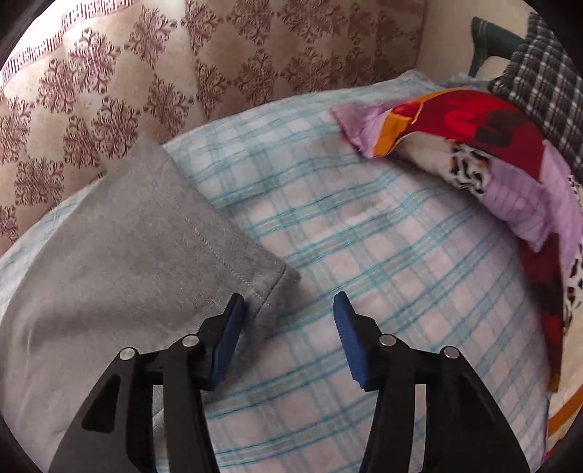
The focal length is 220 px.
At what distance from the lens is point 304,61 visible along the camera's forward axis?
0.39 m

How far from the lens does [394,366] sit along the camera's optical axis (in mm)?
61

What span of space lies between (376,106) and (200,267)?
9.52 inches

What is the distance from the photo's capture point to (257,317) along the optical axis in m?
0.12

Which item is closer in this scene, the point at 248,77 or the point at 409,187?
the point at 409,187

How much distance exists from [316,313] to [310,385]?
0.04m

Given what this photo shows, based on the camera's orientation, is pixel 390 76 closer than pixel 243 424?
No

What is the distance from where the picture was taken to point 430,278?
136 millimetres

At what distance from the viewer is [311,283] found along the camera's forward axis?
0.14 meters

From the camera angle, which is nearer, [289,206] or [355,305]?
[355,305]

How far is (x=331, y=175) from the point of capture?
18.4 cm

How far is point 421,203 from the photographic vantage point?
0.17 meters

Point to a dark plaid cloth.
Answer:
(539, 84)

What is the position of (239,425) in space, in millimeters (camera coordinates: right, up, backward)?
(-29, -106, -95)

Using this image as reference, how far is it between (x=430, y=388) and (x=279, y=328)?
0.300 feet

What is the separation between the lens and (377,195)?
0.18 m

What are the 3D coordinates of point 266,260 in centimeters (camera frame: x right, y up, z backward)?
(-1.3, -1.1, -13.1)

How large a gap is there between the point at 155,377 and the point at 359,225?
0.16m
